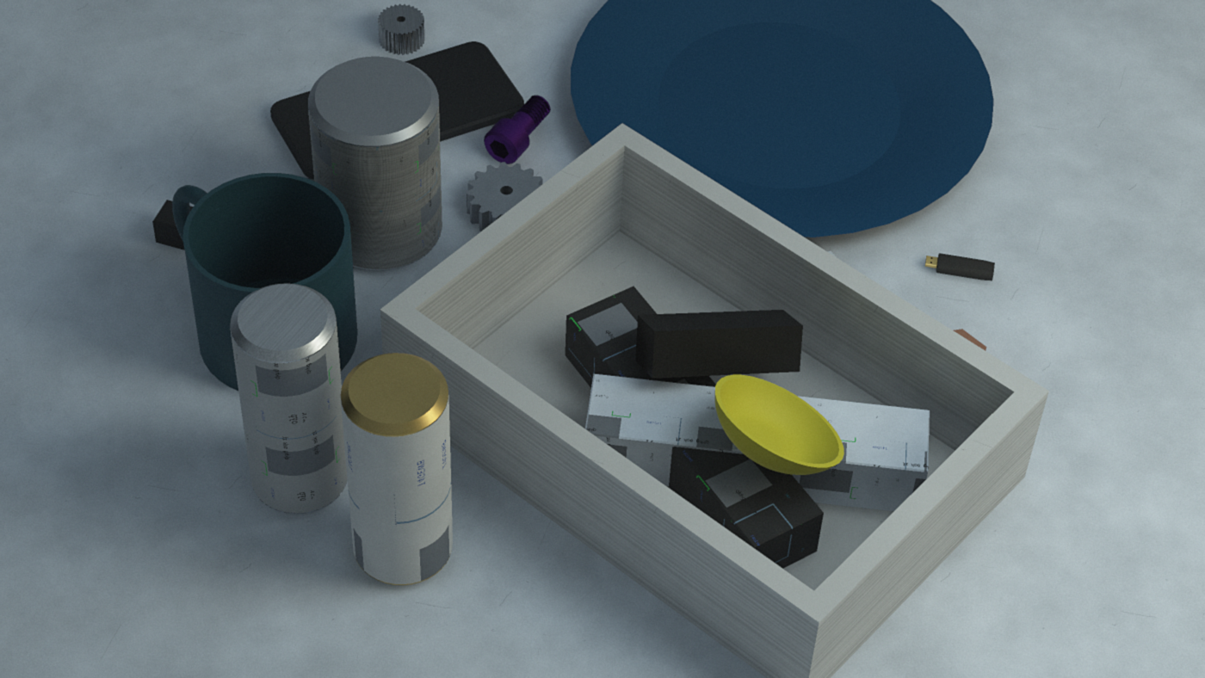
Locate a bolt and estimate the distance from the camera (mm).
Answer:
(515, 131), 1404 mm

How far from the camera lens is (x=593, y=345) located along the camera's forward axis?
1.27 meters

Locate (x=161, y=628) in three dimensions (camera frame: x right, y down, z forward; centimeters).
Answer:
(-22.9, 15.0, 118.4)

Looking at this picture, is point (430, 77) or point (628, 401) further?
point (430, 77)

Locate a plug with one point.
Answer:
(961, 267)

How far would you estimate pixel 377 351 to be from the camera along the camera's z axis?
1.31 metres

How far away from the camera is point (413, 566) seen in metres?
1.19

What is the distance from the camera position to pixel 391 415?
43.71 inches

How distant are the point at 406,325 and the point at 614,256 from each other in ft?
0.60

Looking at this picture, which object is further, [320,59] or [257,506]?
[320,59]

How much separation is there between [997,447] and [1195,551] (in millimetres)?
138

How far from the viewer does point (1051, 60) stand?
149.8 cm

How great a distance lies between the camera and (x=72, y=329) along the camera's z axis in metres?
1.32

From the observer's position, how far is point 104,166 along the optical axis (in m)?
1.40

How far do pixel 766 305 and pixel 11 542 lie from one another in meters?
0.44

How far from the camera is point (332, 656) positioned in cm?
117.6

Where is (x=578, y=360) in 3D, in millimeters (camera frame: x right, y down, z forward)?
(-13, 12, 1295)

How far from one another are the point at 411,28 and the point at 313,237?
0.718 feet

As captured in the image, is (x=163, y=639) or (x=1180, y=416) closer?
(x=163, y=639)
